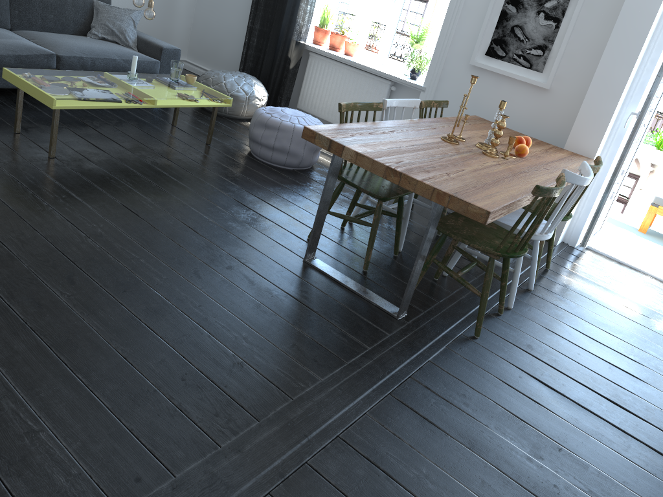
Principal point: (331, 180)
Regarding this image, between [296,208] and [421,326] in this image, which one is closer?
[421,326]

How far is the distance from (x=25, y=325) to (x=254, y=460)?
3.18ft

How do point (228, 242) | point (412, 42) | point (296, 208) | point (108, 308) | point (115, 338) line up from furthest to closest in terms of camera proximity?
point (412, 42) > point (296, 208) > point (228, 242) > point (108, 308) > point (115, 338)

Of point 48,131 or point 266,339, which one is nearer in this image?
point 266,339

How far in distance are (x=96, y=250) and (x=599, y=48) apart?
12.0ft

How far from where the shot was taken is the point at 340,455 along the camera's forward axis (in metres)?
1.86

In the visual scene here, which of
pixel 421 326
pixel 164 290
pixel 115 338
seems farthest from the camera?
pixel 421 326

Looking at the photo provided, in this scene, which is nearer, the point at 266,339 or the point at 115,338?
the point at 115,338

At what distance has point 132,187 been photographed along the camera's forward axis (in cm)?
335

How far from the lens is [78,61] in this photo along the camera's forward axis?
4.50m

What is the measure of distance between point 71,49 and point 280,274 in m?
2.90

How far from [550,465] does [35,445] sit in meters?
1.72

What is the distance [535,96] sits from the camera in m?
4.50

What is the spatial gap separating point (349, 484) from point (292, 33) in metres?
4.63

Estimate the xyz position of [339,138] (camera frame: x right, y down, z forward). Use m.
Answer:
(0.04, -0.20, 2.78)

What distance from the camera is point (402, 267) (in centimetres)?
329

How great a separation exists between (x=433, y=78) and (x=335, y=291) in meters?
2.71

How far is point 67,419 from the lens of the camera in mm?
1713

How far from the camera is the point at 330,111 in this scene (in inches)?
225

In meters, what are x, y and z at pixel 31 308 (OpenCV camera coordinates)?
(-1.12, 0.48, 2.13)

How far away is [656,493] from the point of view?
208cm

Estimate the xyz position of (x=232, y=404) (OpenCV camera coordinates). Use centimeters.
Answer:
(-34, 76, 195)

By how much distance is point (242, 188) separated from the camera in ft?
12.4
